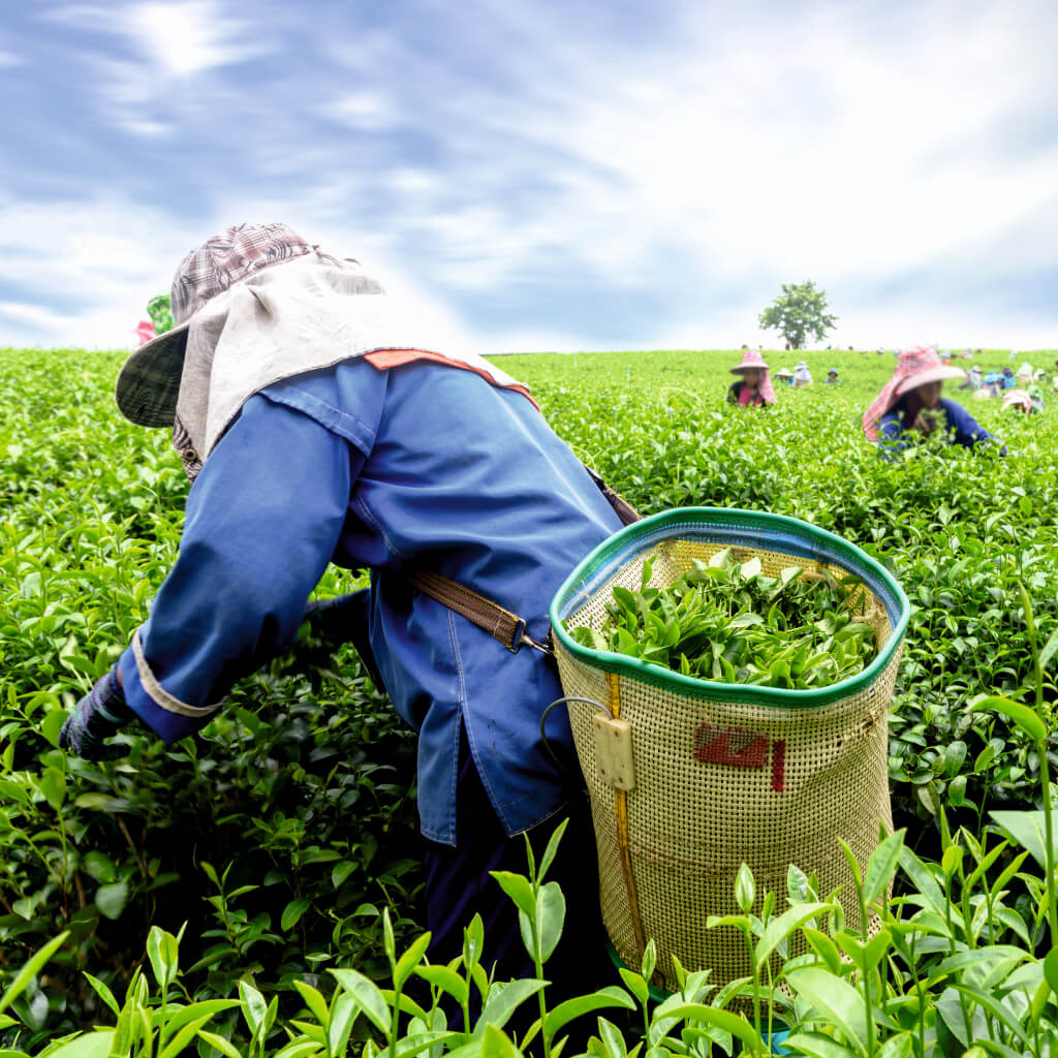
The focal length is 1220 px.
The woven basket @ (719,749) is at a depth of four feet.
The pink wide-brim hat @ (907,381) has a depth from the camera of twelve feet.
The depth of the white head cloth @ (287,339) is five feet.
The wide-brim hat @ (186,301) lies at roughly five feet from the camera.
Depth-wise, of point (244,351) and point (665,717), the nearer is point (665,717).
